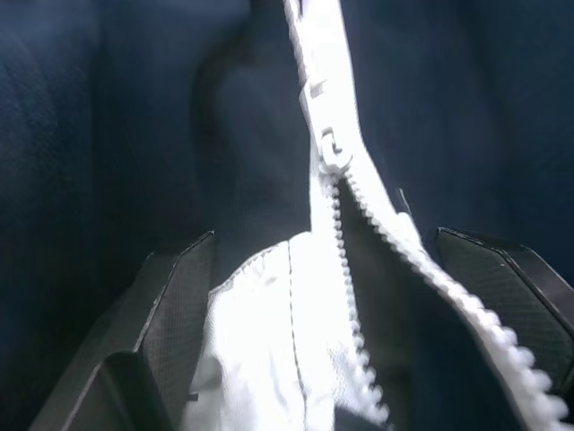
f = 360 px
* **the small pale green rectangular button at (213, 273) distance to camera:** Not found
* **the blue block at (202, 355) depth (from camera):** Not in this picture
* **distant one of the surface at (451, 236), the surface at (21, 76):** The surface at (451, 236)
* **white zipper position in the image:** (327, 152)
